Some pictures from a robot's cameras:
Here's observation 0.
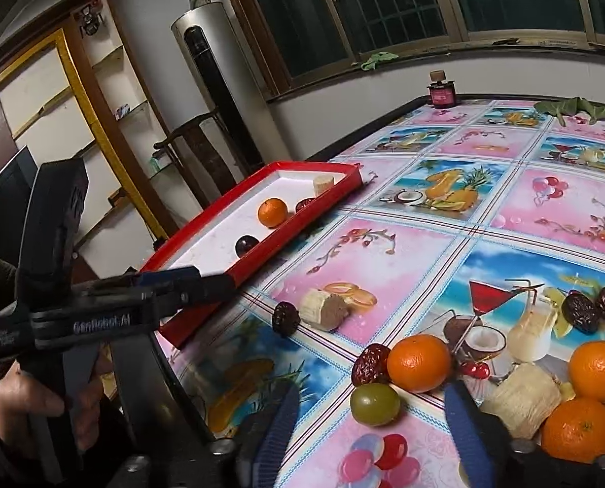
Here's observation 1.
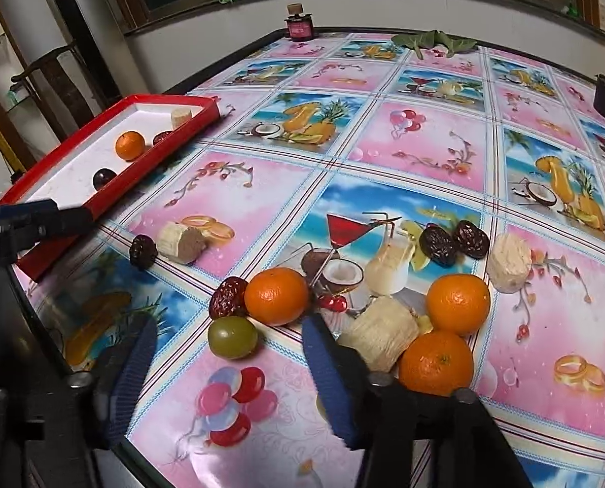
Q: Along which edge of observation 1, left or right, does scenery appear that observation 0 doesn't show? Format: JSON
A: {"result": "right"}
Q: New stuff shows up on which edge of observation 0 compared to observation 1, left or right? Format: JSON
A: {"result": "left"}
